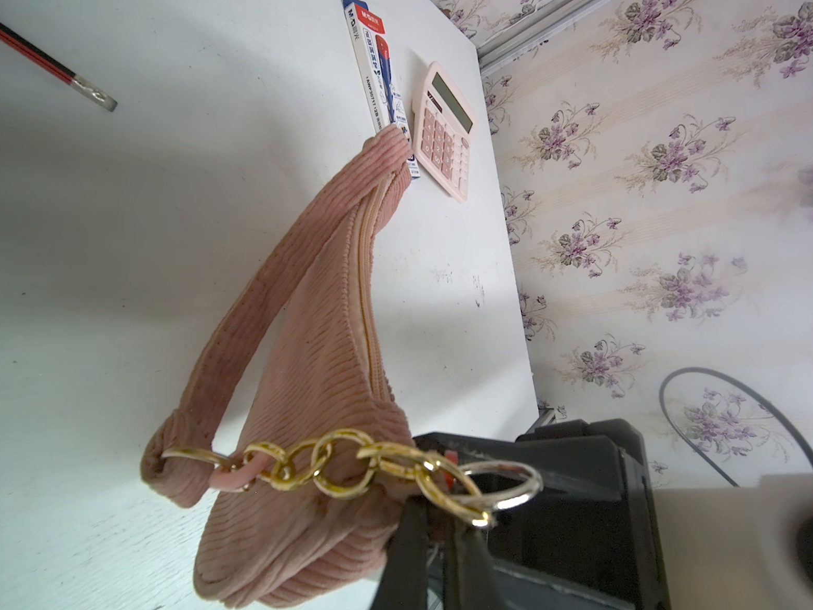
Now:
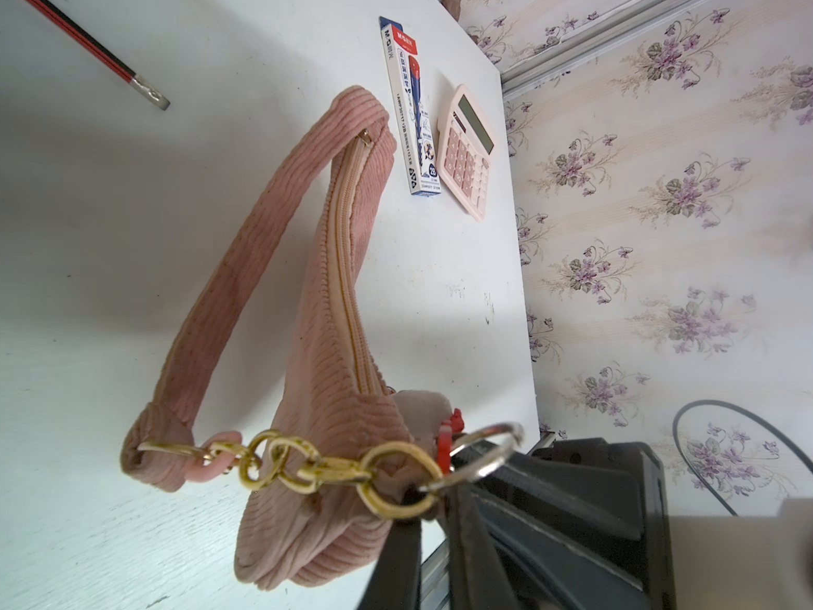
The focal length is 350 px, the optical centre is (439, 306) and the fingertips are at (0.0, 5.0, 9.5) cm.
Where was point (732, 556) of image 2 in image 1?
[712, 527]
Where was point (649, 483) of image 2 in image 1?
[628, 462]
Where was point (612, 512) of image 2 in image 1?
[594, 481]
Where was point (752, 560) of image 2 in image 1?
[731, 530]
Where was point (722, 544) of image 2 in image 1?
[705, 518]
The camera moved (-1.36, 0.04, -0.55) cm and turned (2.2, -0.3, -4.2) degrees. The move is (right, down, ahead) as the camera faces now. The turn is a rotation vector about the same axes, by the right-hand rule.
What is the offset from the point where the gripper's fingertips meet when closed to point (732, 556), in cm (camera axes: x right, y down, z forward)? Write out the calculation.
Same point in image 1: (712, 527)
Lens distortion: small
Corrected for the turn = (712, 527) rotated by (-2.2, 0.3, 4.2) degrees = (704, 568)
Parallax in x = 704 - 732 = -28 px
Pixels from centre = 704 - 439 = 265 px
Depth = (focal length * move right - pixels from centre * move ahead) / parallax = (350 * (-1.36) - 265 * (-0.55)) / (-28) = (-476 - (-145.75)) / (-28) = -330.25 / (-28) = 11.8 cm
Right of the camera ≈ 9.9 cm
Down from the camera ≈ 7.9 cm
Offset = (right, down, depth) - fingertips = (9.9, 7.9, 11.8) - (0.0, 5.0, 9.5) = (9.9, 2.9, 2.3) cm
Would the fingertips close on that exact spot? no
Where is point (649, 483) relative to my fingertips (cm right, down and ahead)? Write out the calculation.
Same point in image 1: (628, 462)
Lens distortion: small
Corrected for the turn = (628, 462) rotated by (-2.2, 0.3, 4.2) degrees = (621, 493)
Parallax in x = 621 - 649 = -28 px
Pixels from centre = 621 - 439 = 182 px
Depth = (focal length * move right - pixels from centre * move ahead) / parallax = (350 * (-1.36) - 182 * (-0.55)) / (-28) = (-476 - (-100.1)) / (-28) = -375.9 / (-28) = 13.4 cm
Right of the camera ≈ 8.1 cm
Down from the camera ≈ 6.4 cm
Offset = (right, down, depth) - fingertips = (8.1, 6.4, 13.4) - (0.0, 5.0, 9.5) = (8.1, 1.4, 3.9) cm
Would the fingertips close on that exact spot? no
